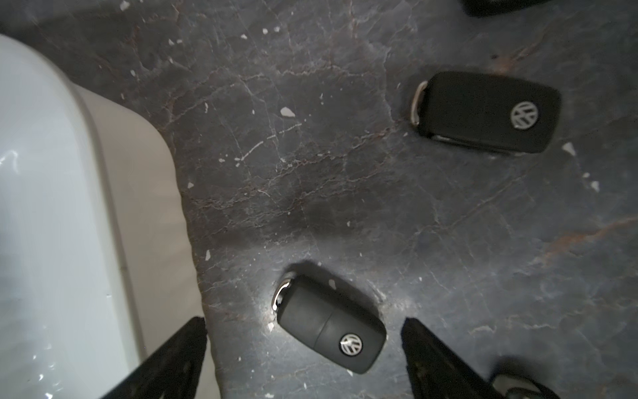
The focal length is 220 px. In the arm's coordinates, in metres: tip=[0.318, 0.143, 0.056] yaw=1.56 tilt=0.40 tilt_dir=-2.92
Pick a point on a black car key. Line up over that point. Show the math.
Black car key: at (333, 326)
Going straight down, the gripper lands at: (314, 285)
Gap right in the picture ≈ 0.011 m
Gap up in the picture ≈ -0.021 m
Picture right, in the arm's axes = (cos(yaw), sin(yaw)) = (cos(1.56), sin(1.56)) = (0.011, 1.000)
Picture up, in the arm's axes = (-sin(yaw), cos(yaw)) = (-1.000, 0.011)
Move = gap right · picture right + gap up · picture up = 0.011 · (0.011, 1.000) + (-0.021) · (-1.000, 0.011) = (0.021, 0.011) m
Goal = tip + move = (0.318, 0.143) + (0.021, 0.011) = (0.339, 0.154) m
Distance to move = √(0.021² + 0.011²) = 0.024 m
Lined up to begin with (within 0.02 m)? 0.024 ≥ 0.02, so no
